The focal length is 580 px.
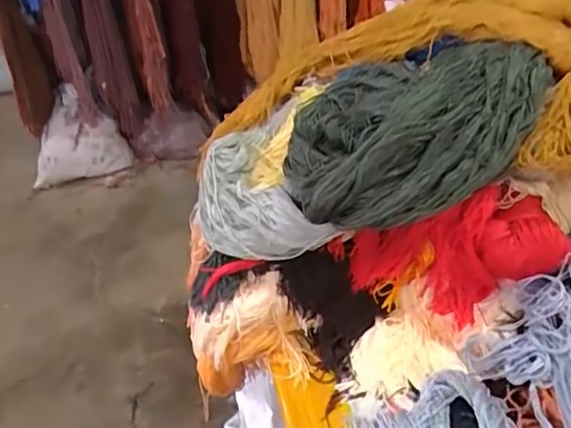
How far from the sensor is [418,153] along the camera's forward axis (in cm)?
50.6

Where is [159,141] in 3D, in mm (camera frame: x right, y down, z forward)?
(-572, -328, 2625)

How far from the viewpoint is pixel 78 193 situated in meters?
2.368

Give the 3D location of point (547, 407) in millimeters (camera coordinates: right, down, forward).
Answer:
(224, 166, 496)

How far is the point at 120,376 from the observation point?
1.753 m

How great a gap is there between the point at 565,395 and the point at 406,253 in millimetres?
179

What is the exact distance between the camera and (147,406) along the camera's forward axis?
143.2cm

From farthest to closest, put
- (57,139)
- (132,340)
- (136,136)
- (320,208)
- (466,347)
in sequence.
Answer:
1. (136,136)
2. (57,139)
3. (132,340)
4. (466,347)
5. (320,208)

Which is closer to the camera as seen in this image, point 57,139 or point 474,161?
point 474,161

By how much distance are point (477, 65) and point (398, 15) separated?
13.4 centimetres

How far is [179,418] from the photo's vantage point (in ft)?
4.653

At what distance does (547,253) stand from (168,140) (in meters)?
2.262

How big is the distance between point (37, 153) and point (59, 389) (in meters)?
1.333

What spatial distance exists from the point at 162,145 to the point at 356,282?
7.193ft

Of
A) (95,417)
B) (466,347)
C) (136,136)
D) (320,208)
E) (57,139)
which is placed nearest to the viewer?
(320,208)

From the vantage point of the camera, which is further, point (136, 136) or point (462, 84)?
point (136, 136)

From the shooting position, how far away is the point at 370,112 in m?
0.535

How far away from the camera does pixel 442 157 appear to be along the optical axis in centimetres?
50.9

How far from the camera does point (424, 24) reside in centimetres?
61.4

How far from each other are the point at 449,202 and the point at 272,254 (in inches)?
6.77

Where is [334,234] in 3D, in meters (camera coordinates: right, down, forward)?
(0.046, 0.020, 0.545)

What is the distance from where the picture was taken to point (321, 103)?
0.545 meters

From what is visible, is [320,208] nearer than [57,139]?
Yes
